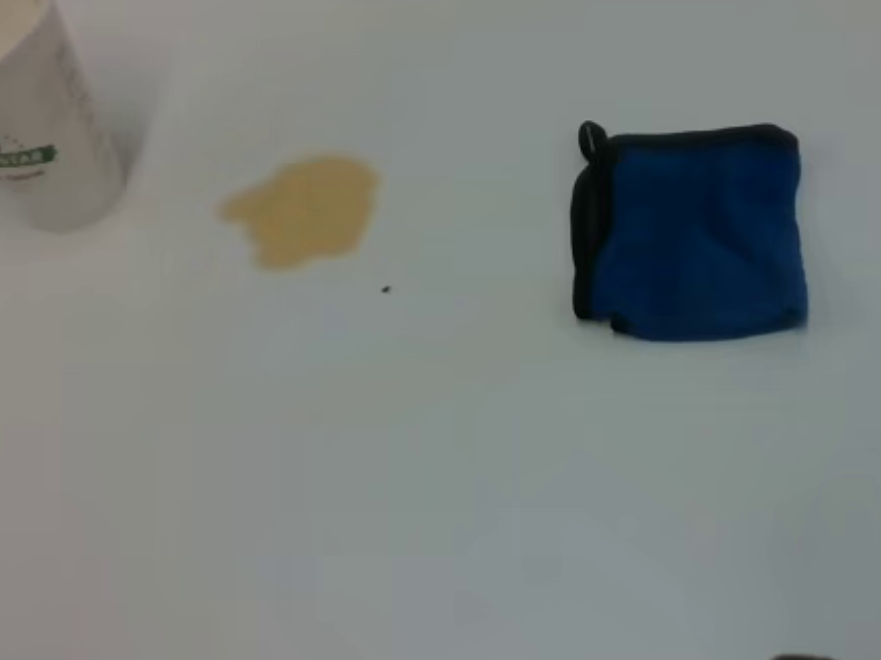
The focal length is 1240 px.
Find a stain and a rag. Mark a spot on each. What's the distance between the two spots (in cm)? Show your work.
Stain: pixel (303, 209), depth ~ 64.5 cm
Rag: pixel (691, 233), depth ~ 59.4 cm
Offset in the image plane ~ 19.7 cm
Depth offset = 64.5 - 59.4 = 5.1 cm
Total distance = sqrt(offset in the image plane**2 + depth offset**2) = sqrt(19.7**2 + 5.1**2) = 20.3 cm
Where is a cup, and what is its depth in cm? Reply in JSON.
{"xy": [17, 97], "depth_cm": 55.4}
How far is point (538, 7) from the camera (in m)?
0.71
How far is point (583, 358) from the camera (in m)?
0.58
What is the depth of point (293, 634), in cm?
52.3
